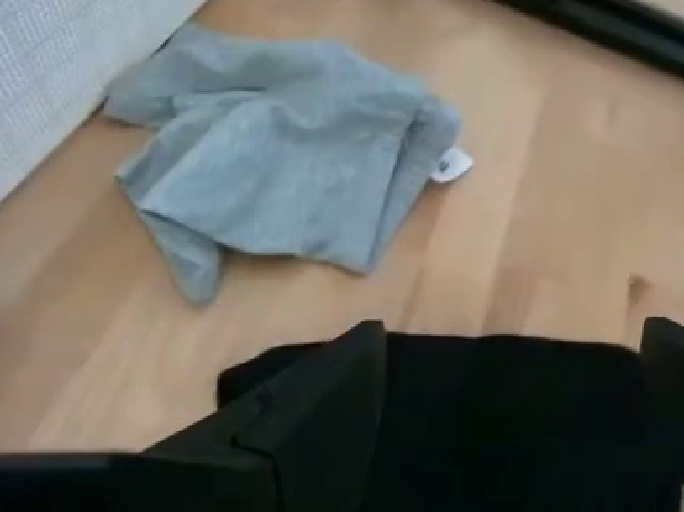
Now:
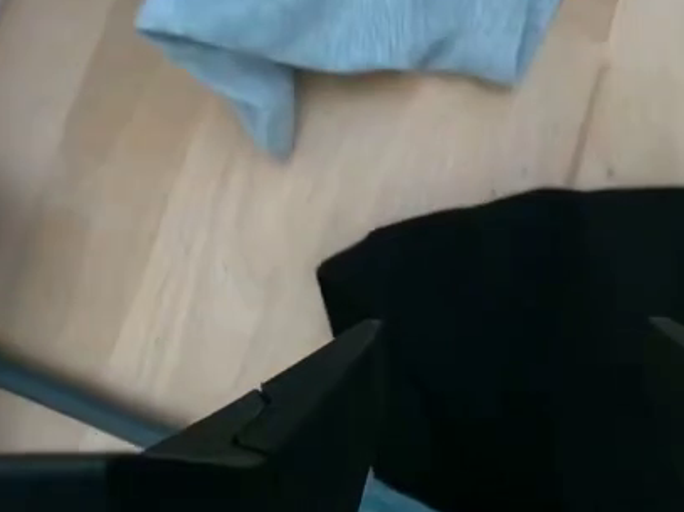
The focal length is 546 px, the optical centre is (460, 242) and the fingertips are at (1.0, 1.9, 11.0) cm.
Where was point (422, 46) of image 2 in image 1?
[311, 244]
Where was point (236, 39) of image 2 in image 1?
[196, 223]
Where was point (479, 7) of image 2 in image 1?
[348, 226]
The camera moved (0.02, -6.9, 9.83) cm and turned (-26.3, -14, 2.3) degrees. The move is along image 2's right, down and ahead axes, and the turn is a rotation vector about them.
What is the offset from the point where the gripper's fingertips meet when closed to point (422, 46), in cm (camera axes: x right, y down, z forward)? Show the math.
Match in image 1: (311, 244)
Lens distortion: small
Without the rotation = (311, 244) rotated by (26.3, 14, -2.3) degrees = (437, -17)
Shift in y = -17 - 46 = -63 px
Pixels from centre = -17 - 242 = -259 px
Depth = (focal length * move down - pixels from centre * move ahead) / shift = (546 * (-6.9) - (-259) * 9.83) / (-63) = (-3767.4 - (-2545.97)) / (-63) = -1221.43 / (-63) = 19.4 cm
Right of the camera = (x - centre x) * depth / focal length = (422 - 460) * 19.4 / 546 = -1.4 cm
Down from the camera = (y - centre y) * depth / focal length = (46 - 242) * 19.4 / 546 = -7.0 cm
Offset = (right, down, depth) - fingertips = (-1.4, -7.0, 19.4) - (1.0, 1.9, 11.0) = (-2.4, -8.9, 8.4) cm
Is that point where the fingertips would close? no
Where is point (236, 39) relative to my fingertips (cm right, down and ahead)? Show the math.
Match in image 1: (196, 223)
Lens distortion: small
Without the rotation = (196, 223) rotated by (26.3, 14, -2.3) degrees = (320, -30)
Shift in x = 320 - 236 = 84 px
Pixels from centre = 320 - 460 = -140 px
Depth = (focal length * move right - pixels from centre * move ahead) / shift = (546 * 0.02 - (-140) * 9.83) / 84 = (10.92 - (-1376.2)) / 84 = 1387.12 / 84 = 16.5 cm
Right of the camera = (x - centre x) * depth / focal length = (236 - 460) * 16.5 / 546 = -6.8 cm
Down from the camera = (y - centre y) * depth / focal length = (39 - 242) * 16.5 / 546 = -6.1 cm
Offset = (right, down, depth) - fingertips = (-6.8, -6.1, 16.5) - (1.0, 1.9, 11.0) = (-7.8, -8.0, 5.5) cm
Is that point where the fingertips would close? no
